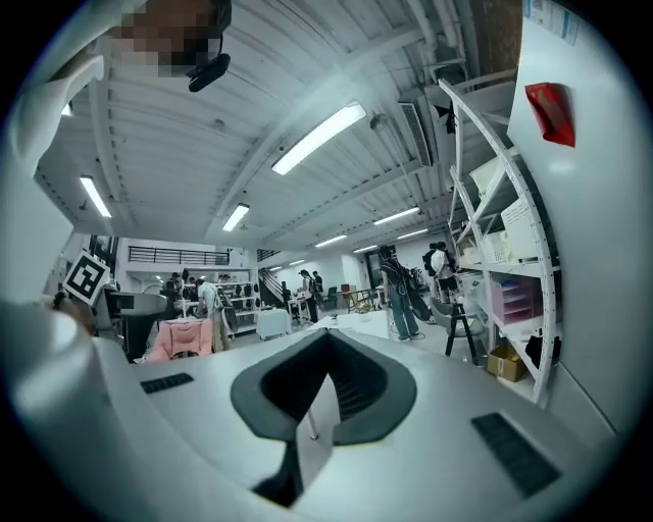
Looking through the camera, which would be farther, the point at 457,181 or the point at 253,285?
the point at 253,285

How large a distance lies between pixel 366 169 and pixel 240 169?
2.042 metres

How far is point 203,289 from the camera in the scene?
2.239 metres

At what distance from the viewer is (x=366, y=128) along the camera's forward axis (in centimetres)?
164.6

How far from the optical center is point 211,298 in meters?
2.215

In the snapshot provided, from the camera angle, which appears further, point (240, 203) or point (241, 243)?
point (241, 243)

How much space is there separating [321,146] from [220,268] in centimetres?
397.9

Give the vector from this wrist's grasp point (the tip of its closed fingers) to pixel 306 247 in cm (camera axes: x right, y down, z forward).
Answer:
(-76.3, -31.7, 519.6)

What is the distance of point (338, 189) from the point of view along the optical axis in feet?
9.749

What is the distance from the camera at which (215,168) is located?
1.810 meters

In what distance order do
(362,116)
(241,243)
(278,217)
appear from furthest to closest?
(241,243)
(278,217)
(362,116)

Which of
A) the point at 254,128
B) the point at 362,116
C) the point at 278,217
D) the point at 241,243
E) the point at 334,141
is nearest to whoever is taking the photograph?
the point at 362,116

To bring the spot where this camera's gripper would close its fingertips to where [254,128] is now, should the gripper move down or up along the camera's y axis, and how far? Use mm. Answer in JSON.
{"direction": "up", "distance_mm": 1529}

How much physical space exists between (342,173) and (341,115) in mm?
1451

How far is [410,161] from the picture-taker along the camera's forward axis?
7.378 feet

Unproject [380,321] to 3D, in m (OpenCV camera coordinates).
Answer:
(0.373, 0.487, 1.038)

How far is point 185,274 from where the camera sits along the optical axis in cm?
288.6

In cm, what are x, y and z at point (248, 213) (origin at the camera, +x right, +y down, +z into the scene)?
(-189.3, -97.3, 333.3)

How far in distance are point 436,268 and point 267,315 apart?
13.429ft

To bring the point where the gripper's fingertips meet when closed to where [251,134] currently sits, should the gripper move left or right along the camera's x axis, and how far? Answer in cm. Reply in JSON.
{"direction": "left", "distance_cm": 92.4}

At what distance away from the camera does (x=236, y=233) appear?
438.4 cm

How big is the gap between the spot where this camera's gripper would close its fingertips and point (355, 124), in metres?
2.253

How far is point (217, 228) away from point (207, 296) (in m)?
2.244

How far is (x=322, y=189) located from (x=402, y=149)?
62.95 inches

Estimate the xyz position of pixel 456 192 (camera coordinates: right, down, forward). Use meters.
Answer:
(1.423, -0.698, 1.356)

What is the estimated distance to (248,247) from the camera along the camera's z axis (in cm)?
471.5

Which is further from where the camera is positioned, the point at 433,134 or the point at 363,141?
the point at 363,141
